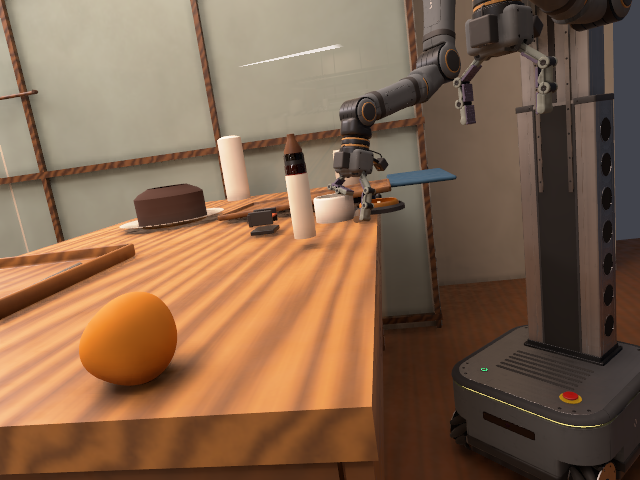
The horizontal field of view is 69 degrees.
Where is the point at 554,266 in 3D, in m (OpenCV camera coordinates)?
(0.644, 0.073, 1.271)

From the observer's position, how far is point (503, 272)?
2736 millimetres

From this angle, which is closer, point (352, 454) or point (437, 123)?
point (352, 454)

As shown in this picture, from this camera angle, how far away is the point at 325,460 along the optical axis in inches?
12.36

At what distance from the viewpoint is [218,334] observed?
1.526ft

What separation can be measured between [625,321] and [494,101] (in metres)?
1.291

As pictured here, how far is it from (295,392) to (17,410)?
224mm

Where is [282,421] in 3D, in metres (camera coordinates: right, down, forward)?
(-0.025, 0.122, 0.312)

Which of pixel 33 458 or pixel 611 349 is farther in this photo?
pixel 611 349

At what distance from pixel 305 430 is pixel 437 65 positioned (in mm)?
1047

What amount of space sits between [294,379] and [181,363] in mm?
118

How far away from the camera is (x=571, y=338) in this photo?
1.280 metres

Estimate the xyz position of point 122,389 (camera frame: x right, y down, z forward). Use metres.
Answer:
(-0.160, 0.121, 0.375)

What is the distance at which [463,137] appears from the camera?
2.605 metres

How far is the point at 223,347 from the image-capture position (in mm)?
431

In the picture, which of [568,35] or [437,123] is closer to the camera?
[568,35]

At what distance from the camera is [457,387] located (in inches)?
50.10

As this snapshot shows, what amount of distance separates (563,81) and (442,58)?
1.012ft

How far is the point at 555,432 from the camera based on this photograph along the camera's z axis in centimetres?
105.8

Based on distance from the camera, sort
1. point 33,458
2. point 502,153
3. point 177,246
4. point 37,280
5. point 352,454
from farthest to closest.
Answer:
point 502,153
point 177,246
point 37,280
point 33,458
point 352,454

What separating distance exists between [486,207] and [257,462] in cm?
257.7

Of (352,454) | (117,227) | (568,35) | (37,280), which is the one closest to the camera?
(352,454)

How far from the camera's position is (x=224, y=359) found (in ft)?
1.326
